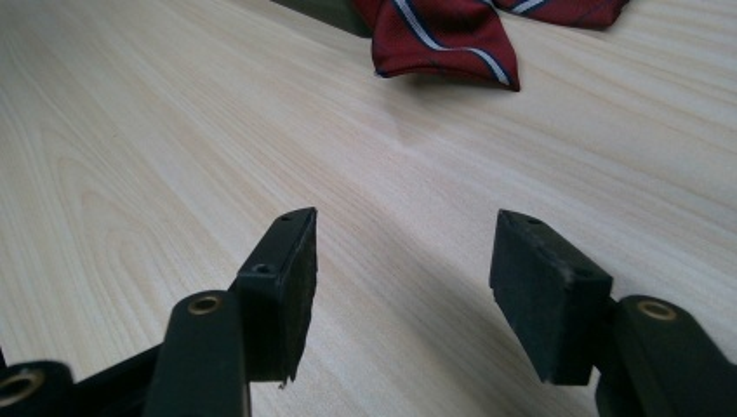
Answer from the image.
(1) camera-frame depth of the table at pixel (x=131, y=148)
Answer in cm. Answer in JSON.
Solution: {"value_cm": 21.4}
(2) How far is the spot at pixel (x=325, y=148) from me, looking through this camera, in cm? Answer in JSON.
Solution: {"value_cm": 17.4}
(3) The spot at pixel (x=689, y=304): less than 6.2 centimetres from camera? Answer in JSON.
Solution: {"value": false}
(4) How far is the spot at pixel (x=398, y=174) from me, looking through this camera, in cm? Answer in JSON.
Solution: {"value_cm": 15.7}
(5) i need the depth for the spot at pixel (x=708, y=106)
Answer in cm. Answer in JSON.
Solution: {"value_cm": 13.3}
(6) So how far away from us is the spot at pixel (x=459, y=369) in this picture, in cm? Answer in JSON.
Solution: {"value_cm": 12.0}
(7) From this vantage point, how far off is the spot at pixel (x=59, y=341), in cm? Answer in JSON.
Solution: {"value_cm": 16.9}
